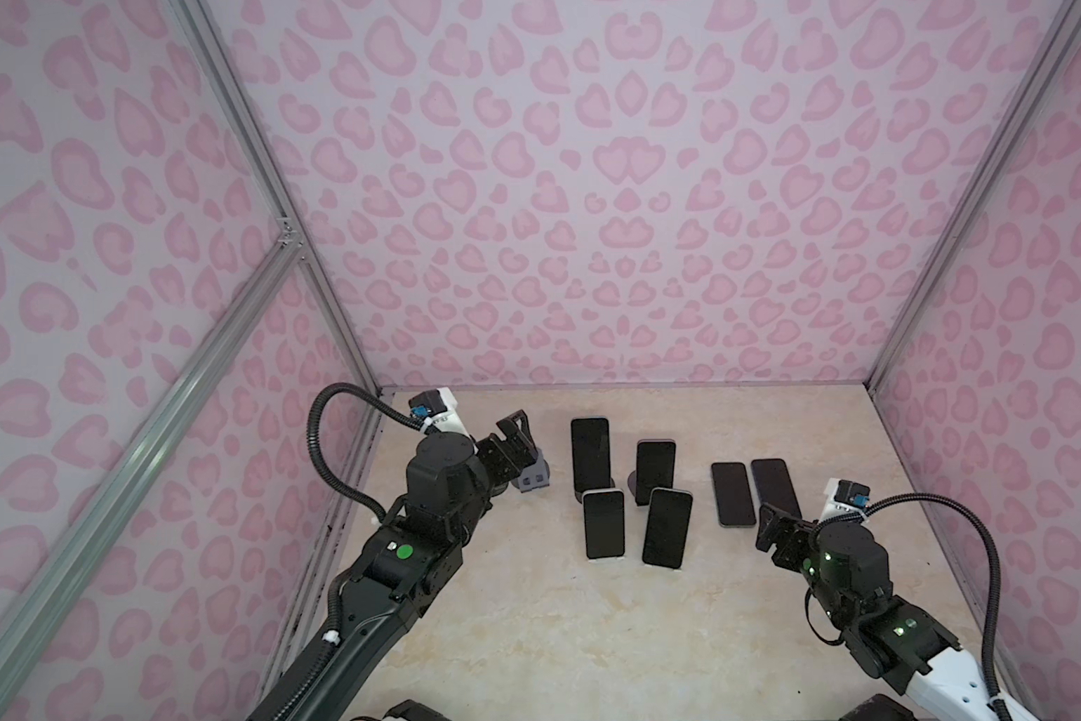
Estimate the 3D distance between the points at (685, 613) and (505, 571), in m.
0.323
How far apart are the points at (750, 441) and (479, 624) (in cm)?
66.0
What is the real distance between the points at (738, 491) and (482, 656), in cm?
55.9
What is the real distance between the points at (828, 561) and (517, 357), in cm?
81.0
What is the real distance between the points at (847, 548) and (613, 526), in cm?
40.4
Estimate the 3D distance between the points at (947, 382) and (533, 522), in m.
0.856
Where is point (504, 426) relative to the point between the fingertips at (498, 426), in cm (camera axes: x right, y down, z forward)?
2.5, 0.1, -9.3
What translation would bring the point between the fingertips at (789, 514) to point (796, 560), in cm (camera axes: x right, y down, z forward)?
-2.4, 4.8, -9.2
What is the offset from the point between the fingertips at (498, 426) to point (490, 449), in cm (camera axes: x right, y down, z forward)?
1.0, 2.9, -10.4
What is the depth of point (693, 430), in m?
1.157
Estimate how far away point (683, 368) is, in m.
1.229
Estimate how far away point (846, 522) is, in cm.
61.7
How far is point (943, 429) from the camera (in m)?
1.050
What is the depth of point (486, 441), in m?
0.620
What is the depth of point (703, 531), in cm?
100.3
